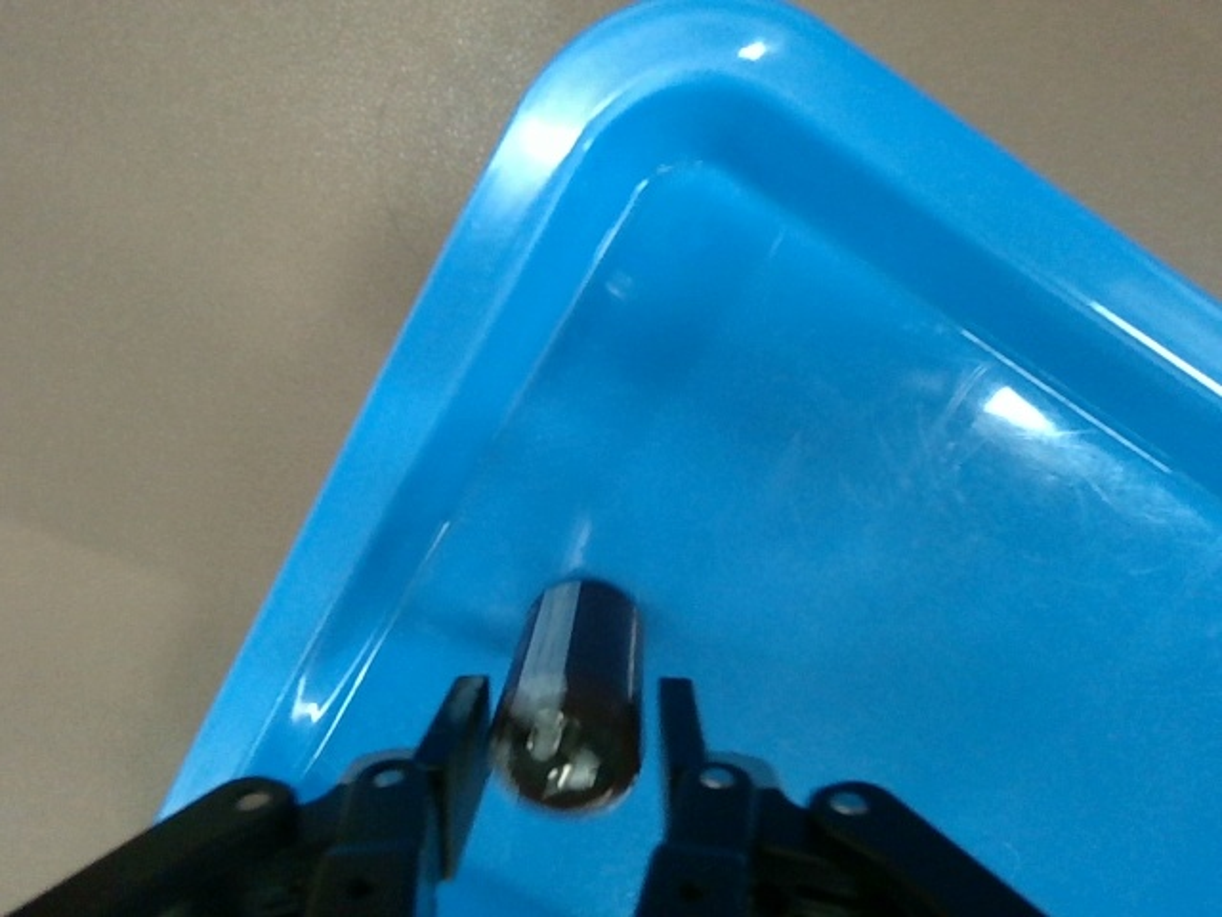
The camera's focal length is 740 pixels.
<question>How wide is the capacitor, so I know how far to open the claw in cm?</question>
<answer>Around 2.8 cm, I'd say.</answer>
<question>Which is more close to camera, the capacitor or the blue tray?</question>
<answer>Pretty sure it's the capacitor.</answer>
